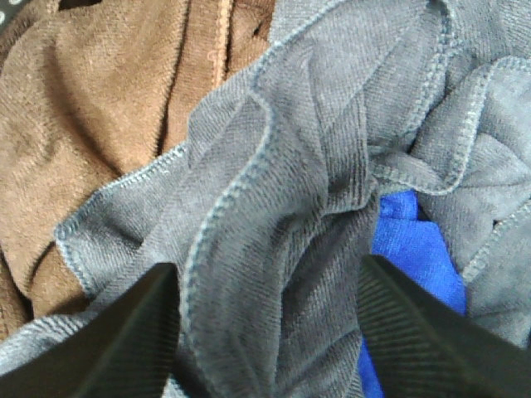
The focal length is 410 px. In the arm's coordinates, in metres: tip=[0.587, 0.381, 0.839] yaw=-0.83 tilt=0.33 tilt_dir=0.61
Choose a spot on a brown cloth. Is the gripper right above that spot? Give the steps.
Brown cloth: pixel (96, 76)
Going straight down, the gripper lands at: (261, 280)
Offset right in the image ≈ -0.063 m
Offset up in the image ≈ 0.069 m
Image right, in the arm's axes = (cos(yaw), sin(yaw)) = (cos(-0.83), sin(-0.83)) = (0.675, -0.738)
Image up, in the arm's axes = (-sin(yaw), cos(yaw)) = (0.738, 0.675)
Move = offset right × image right + offset up × image up = -0.063 × (0.675, -0.738) + 0.069 × (0.738, 0.675) = (0.008, 0.093) m
New position = tip + move = (0.587, 0.381) + (0.008, 0.093) = (0.595, 0.474) m
Distance to move = √(0.008² + 0.093²) = 0.093 m
Lined up (within 0.02 m)? 0.093 ≥ 0.02, so no
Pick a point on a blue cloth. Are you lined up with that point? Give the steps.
Blue cloth: pixel (411, 242)
Going straight down, the gripper lands at: (261, 280)
Offset right in the image ≈ 0.066 m
Offset up in the image ≈ 0.005 m
Image right, in the arm's axes = (cos(yaw), sin(yaw)) = (cos(-0.83), sin(-0.83)) = (0.675, -0.738)
Image up, in the arm's axes = (-sin(yaw), cos(yaw)) = (0.738, 0.675)
Move = offset right × image right + offset up × image up = 0.066 × (0.675, -0.738) + 0.005 × (0.738, 0.675) = (0.048, -0.045) m
New position = tip + move = (0.587, 0.381) + (0.048, -0.045) = (0.635, 0.336) m
Distance to move = √(0.048² + (-0.045)²) = 0.066 m
Lined up (within 0.02 m)? 0.066 ≥ 0.02, so no
